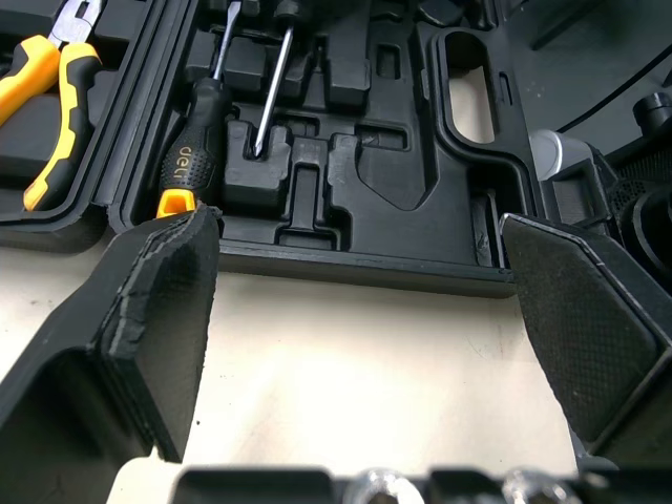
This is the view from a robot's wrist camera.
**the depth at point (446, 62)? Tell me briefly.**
Approximately 0.267 metres.

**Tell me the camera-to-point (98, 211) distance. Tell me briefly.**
0.171 metres from the camera.

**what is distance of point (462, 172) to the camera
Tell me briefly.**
It's about 0.216 metres away.

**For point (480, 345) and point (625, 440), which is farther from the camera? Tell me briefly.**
The more distant is point (480, 345).

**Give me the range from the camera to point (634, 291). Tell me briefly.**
It's about 0.061 metres away.

